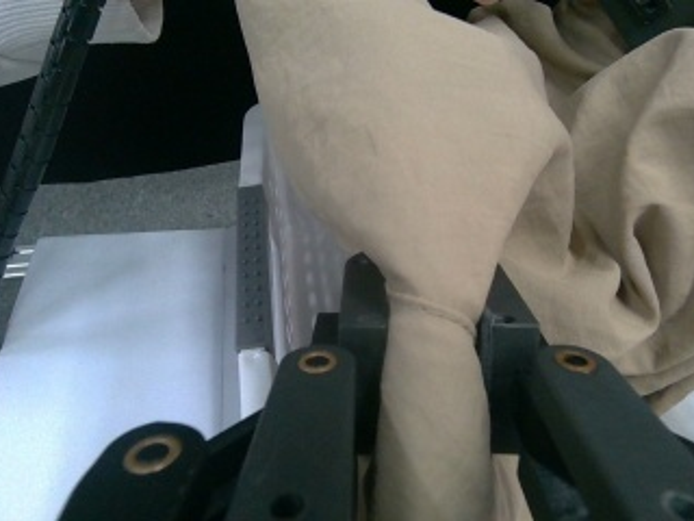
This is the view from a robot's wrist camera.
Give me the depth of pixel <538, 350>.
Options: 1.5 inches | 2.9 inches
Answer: 2.9 inches
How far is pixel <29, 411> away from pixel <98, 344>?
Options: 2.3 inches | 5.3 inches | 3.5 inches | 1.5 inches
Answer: 1.5 inches
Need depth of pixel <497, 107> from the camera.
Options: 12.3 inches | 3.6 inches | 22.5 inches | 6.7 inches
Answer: 3.6 inches
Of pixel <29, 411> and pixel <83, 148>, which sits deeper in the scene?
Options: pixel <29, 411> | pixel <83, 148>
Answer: pixel <83, 148>
